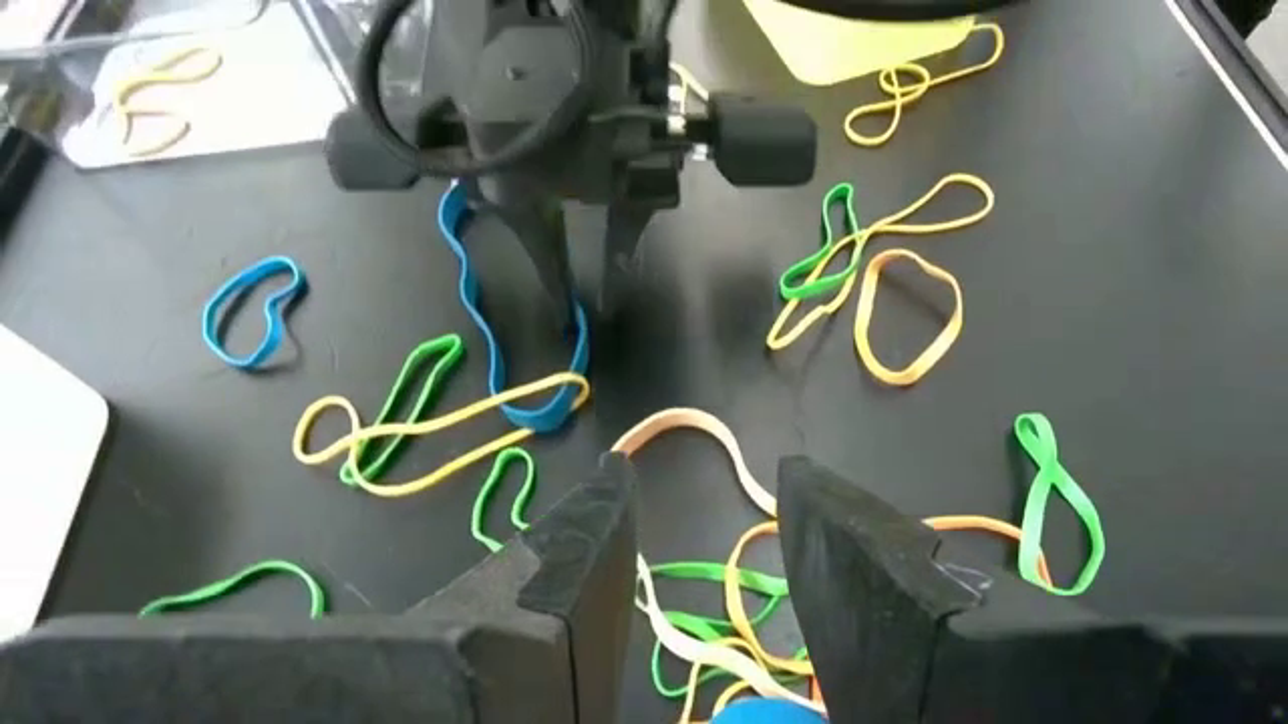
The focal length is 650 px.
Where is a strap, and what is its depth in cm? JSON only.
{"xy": [278, 264], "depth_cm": 34.5}
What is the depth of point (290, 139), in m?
0.395
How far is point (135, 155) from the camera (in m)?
0.400
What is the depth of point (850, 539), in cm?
7.6
